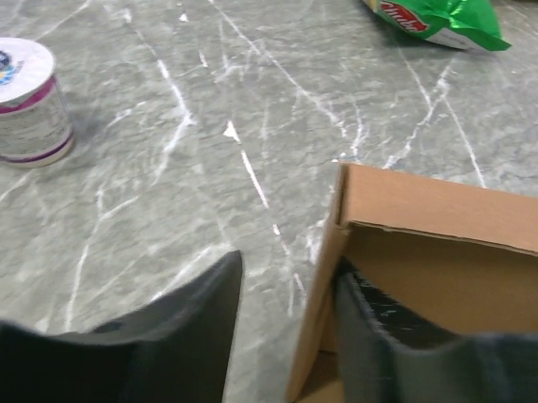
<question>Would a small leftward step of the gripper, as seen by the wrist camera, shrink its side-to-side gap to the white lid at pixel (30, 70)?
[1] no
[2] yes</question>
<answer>2</answer>
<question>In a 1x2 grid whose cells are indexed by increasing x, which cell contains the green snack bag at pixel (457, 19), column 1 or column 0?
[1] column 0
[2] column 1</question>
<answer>2</answer>
